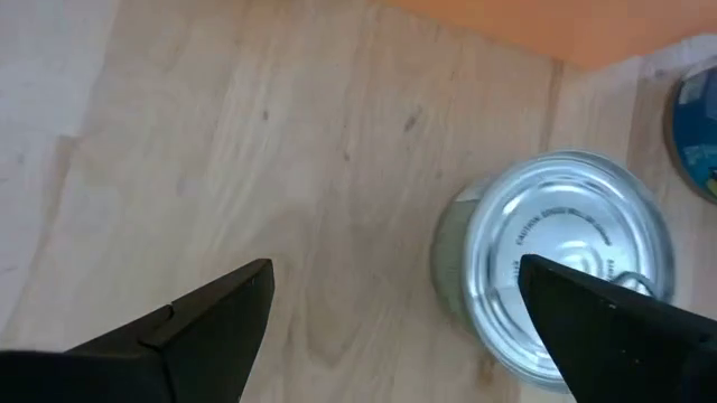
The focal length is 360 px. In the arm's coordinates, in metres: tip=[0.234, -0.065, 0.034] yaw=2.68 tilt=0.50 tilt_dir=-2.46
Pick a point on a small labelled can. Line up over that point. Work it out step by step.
Small labelled can: pixel (690, 116)
Spot straight below the gripper: (365, 261)
Gap right in the picture ≈ 0.154 m
Gap up in the picture ≈ 0.065 m
Picture right, in the arm's axes = (cos(yaw), sin(yaw)) = (cos(2.68), sin(2.68)) = (-0.895, 0.445)
Picture up, in the arm's axes = (-sin(yaw), cos(yaw)) = (-0.445, -0.895)
Move = gap right × picture right + gap up × picture up = 0.154 × (-0.895, 0.445) + 0.065 × (-0.445, -0.895) = (-0.167, 0.010) m
Target = tip + move = (0.234, -0.065) + (-0.167, 0.010) = (0.067, -0.055) m
Distance to move = √((-0.167)² + 0.010²) = 0.167 m
Lined up before moving (within 0.02 m)? 0.167 ≥ 0.02, so no
